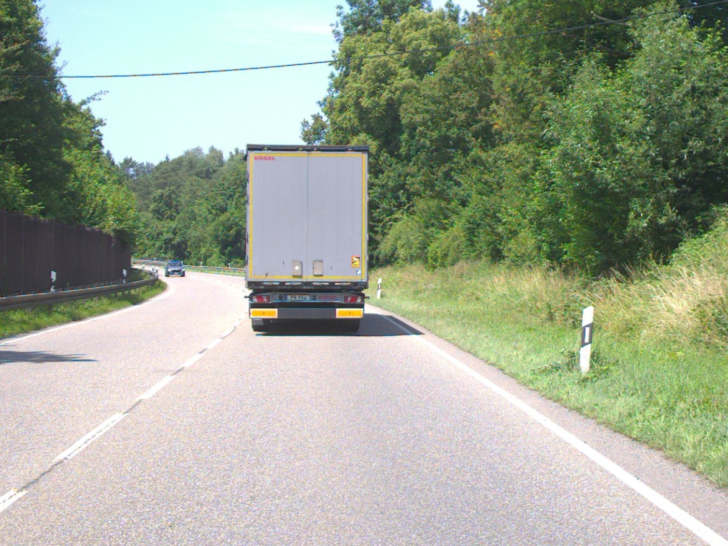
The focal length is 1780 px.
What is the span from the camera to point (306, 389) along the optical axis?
21.1 metres

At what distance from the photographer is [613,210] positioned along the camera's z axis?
142 feet

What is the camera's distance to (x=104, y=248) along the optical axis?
77121 millimetres

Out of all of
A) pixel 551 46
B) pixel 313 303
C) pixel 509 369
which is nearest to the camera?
pixel 509 369

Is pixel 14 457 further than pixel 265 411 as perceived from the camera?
No

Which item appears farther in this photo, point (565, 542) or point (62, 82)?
point (62, 82)

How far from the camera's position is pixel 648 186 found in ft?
139

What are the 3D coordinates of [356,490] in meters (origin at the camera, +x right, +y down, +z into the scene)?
(-0.05, 1.42, 11.65)

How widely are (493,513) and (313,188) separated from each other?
25678mm

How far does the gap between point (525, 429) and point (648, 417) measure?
1115 millimetres

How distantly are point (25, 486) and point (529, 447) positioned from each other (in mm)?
4453

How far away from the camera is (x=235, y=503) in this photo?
1118 centimetres

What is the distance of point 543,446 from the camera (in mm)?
14656

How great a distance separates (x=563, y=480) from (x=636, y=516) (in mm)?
1613

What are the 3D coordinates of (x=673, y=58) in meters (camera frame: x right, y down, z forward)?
(7.25, -4.98, 41.51)

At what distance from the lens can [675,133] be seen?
41.6 m

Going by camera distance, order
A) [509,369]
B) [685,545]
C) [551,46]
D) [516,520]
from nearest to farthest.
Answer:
[685,545] → [516,520] → [509,369] → [551,46]

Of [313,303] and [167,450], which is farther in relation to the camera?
[313,303]

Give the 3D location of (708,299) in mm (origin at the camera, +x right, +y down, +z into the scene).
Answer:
(5710, 441, 29428)

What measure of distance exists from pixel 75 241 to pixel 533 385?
149ft

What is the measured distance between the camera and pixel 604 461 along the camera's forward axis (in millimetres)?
13521

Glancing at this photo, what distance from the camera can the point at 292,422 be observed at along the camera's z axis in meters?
16.6

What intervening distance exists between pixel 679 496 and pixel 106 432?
5.74 m
